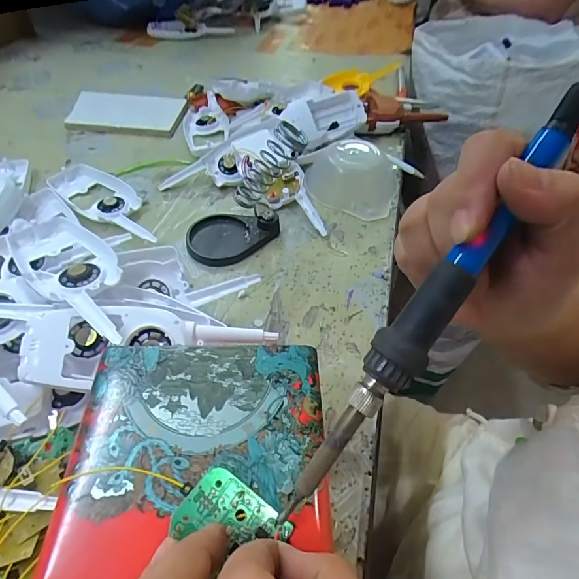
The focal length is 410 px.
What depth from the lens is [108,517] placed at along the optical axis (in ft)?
0.553

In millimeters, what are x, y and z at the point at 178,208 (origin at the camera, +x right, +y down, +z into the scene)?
(-124, -91, 456)

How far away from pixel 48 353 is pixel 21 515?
0.093 metres

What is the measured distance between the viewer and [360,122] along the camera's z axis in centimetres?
51.7

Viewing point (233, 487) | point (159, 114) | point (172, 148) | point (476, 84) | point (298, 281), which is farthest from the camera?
point (159, 114)

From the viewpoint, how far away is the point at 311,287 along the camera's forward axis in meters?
0.377

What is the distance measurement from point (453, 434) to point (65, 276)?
0.384 metres

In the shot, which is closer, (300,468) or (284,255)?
(300,468)

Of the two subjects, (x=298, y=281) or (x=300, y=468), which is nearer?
(x=300, y=468)

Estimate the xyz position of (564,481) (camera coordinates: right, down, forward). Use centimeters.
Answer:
(13.9, 9.7, 20.5)

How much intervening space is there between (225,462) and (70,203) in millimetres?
380

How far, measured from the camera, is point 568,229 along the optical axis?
0.149 metres

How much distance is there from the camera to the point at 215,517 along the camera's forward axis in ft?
0.538

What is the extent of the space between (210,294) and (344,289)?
12.7cm

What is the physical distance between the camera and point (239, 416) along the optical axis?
0.198m

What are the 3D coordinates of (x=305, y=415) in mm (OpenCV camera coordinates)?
(8, 62, 200)

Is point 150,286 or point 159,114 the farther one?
point 159,114

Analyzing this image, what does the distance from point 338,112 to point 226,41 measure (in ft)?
1.420

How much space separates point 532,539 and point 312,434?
118 millimetres

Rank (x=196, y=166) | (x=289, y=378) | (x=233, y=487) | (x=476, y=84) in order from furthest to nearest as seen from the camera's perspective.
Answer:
(x=476, y=84) → (x=196, y=166) → (x=289, y=378) → (x=233, y=487)

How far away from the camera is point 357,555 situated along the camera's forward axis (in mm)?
239

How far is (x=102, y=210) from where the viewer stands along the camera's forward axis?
43.7 cm

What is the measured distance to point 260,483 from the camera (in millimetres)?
179
